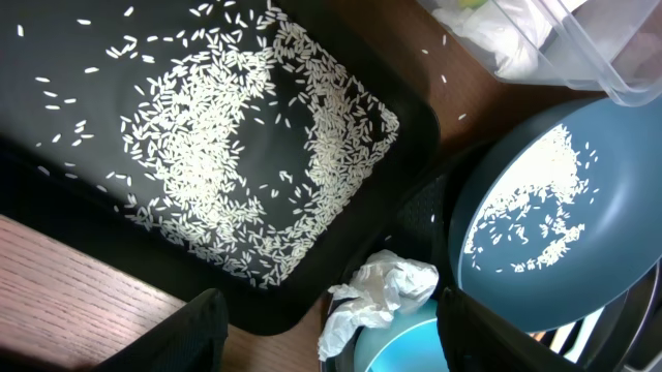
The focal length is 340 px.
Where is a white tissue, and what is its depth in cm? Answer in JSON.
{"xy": [391, 285], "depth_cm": 24.1}
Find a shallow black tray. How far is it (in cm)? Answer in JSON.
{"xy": [58, 206], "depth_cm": 19.5}
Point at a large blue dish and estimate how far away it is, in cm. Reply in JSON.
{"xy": [545, 298], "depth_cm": 30.2}
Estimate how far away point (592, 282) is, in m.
0.299
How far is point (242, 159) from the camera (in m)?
0.223
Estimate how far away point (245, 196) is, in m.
0.231
